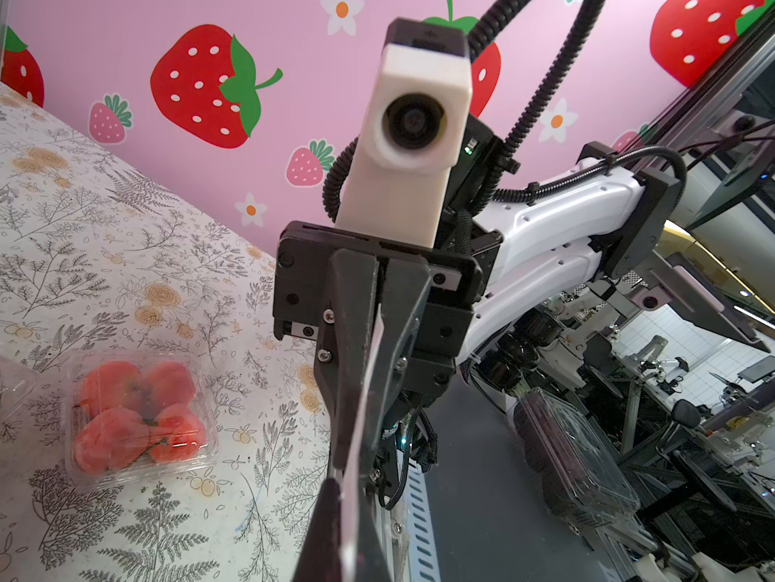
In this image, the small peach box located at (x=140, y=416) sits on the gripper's left.
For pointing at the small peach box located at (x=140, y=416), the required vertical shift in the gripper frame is down.
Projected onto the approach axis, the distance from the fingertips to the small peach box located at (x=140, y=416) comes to 123 mm.
